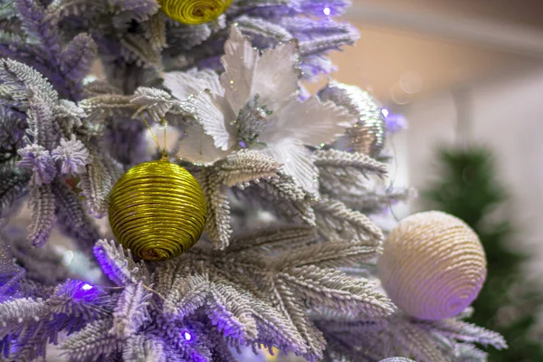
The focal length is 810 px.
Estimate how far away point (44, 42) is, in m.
0.635
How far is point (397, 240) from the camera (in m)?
0.703
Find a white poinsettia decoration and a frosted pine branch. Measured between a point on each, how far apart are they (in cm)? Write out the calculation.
White poinsettia decoration: pixel (256, 109), depth ~ 63.9 cm
Frosted pine branch: pixel (349, 162), depth ~ 66.0 cm
Difference across the image ~ 8.6 cm
Depth difference = 66.0 - 63.9 = 2.1 cm
Distance = sqrt(difference across the image**2 + depth difference**2) = sqrt(8.6**2 + 2.1**2) = 8.9 cm
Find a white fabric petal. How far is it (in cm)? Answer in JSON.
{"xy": [308, 122], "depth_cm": 66.3}
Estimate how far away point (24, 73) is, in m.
0.586
